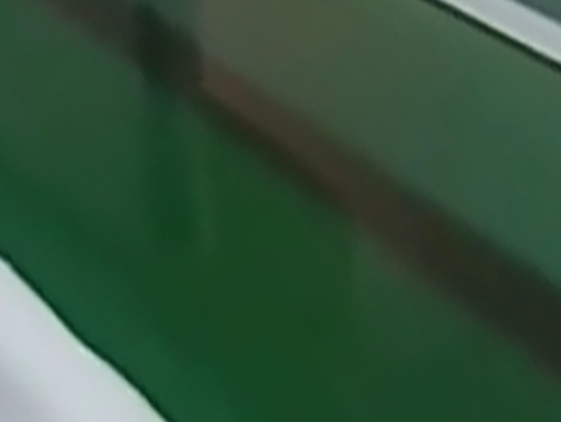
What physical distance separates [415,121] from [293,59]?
0.454 feet

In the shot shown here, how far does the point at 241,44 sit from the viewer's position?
140.0 centimetres

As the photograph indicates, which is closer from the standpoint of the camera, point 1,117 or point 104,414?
point 104,414

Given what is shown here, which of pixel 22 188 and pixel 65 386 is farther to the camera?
pixel 22 188

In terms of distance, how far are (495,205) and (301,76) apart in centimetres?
25.0

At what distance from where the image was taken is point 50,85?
138.3 centimetres

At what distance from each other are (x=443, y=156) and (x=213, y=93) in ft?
0.738

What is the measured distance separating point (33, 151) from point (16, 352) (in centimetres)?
74.3

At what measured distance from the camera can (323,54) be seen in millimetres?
1421

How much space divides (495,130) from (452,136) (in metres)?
0.040

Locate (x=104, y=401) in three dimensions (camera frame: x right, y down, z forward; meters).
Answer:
(-0.071, 0.077, 0.675)

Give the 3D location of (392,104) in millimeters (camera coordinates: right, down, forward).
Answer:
(100, -95, 1468)

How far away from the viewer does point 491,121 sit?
149.0 cm

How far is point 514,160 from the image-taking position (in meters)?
1.521

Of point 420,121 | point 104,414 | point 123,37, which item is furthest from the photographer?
point 420,121

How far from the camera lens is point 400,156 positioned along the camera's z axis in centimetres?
151.9

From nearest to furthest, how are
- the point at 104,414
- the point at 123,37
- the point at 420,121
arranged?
1. the point at 104,414
2. the point at 123,37
3. the point at 420,121

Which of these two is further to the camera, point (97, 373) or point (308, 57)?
point (308, 57)

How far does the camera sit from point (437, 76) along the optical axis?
1.444 metres

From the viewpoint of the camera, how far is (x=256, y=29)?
4.531ft

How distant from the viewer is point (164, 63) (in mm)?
1425

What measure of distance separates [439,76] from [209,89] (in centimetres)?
20.0

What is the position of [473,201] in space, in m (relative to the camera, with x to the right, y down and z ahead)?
(0.183, -0.009, 1.559)
